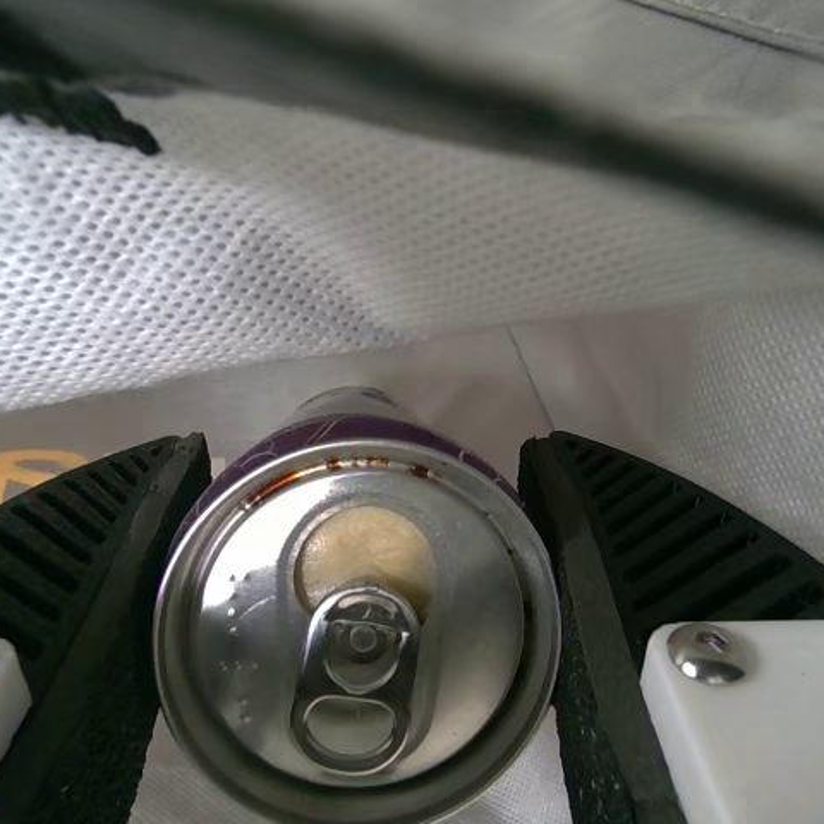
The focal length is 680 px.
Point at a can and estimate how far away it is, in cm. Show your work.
Pixel: (357, 610)
Edge pixels: (188, 515), (527, 739)
Size in the image = sqrt((527 - 188)^2 + (739 - 515)^2) = 406 px
True size ≈ 5.6 cm
Depth = focal length * true size / size in the image = 680 * 5.6 / 406 = 9.4 cm
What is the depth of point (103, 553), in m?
0.087
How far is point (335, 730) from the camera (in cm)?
8.8
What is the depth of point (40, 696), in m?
0.067
